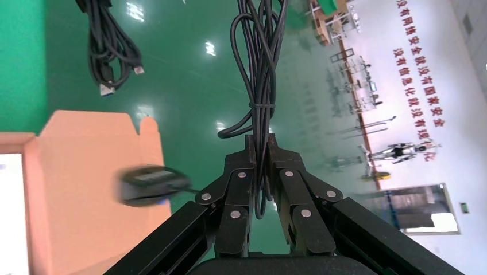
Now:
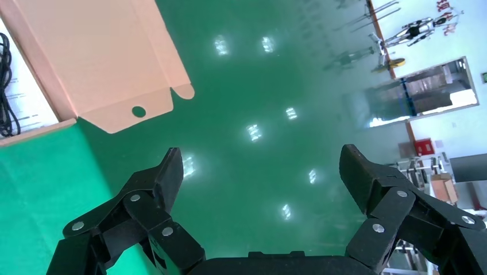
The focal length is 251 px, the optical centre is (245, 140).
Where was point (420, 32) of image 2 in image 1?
[404, 154]
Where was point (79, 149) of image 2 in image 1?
out of view
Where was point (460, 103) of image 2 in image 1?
[441, 227]
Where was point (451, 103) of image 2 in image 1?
[433, 224]
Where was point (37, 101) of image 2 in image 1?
[19, 255]
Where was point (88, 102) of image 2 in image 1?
[70, 265]
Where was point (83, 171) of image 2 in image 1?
out of view
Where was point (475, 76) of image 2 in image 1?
[454, 204]
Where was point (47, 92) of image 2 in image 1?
[34, 245]
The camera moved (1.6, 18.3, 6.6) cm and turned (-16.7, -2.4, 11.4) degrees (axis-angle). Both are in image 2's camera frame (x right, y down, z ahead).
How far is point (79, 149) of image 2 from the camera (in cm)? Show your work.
In image 1: out of view, so can't triangulate
Depth by eye: about 41.0 cm
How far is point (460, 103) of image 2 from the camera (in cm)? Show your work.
In image 1: (441, 227)
Lens distortion: small
With the camera's turn undone = (441, 227) rotated by (16.7, 2.4, -11.4) degrees = (458, 112)
Disparity in y = 112 - 103 = 9 px, too small to triangulate
Depth by eye: about 459.0 cm
